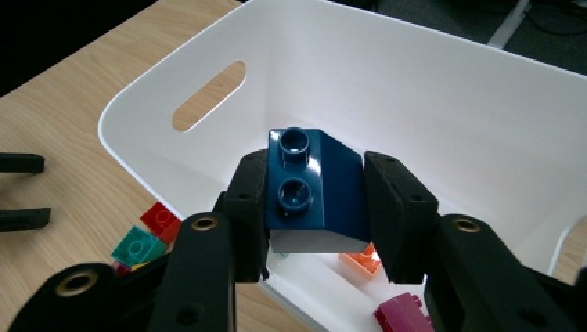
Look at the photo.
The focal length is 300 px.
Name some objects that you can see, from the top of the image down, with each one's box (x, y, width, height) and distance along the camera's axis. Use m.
1. white plastic bin: [100, 0, 487, 331]; 0.206 m
2. red toy brick: [140, 202, 41, 43]; 0.277 m
3. teal toy brick: [111, 225, 55, 42]; 0.270 m

